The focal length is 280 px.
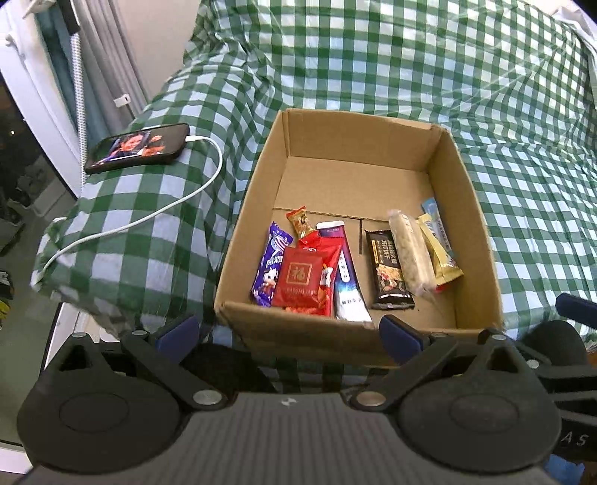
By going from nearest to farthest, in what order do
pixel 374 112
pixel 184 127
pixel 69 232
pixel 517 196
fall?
pixel 69 232, pixel 184 127, pixel 517 196, pixel 374 112

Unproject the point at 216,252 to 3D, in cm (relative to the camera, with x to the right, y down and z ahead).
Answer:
(-10.8, 0.5, 39.7)

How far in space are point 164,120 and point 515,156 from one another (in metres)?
0.784

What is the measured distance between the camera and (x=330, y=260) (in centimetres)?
34.2

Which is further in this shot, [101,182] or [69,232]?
[101,182]

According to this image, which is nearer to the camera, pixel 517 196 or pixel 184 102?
pixel 184 102

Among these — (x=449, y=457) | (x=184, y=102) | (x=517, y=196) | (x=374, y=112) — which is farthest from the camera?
(x=374, y=112)

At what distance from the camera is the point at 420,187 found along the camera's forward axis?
0.434 m

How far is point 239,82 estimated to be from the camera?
0.504 metres

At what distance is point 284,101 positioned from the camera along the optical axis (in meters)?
0.605

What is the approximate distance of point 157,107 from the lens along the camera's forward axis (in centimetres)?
39.8

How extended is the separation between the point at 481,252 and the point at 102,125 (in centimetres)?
94.1

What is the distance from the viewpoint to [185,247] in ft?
1.020

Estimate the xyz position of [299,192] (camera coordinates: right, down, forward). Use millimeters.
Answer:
(13, -90, 438)

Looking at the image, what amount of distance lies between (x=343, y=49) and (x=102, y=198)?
619 mm

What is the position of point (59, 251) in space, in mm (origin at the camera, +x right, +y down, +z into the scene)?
(-247, 3, 220)

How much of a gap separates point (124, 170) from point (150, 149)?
46 mm

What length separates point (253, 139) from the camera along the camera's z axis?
0.554 meters

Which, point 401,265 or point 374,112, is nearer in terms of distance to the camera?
point 401,265

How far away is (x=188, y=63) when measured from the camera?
523 mm

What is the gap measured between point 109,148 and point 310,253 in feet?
1.080

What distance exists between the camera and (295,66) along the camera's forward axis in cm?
58.3

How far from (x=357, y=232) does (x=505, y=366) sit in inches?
13.12
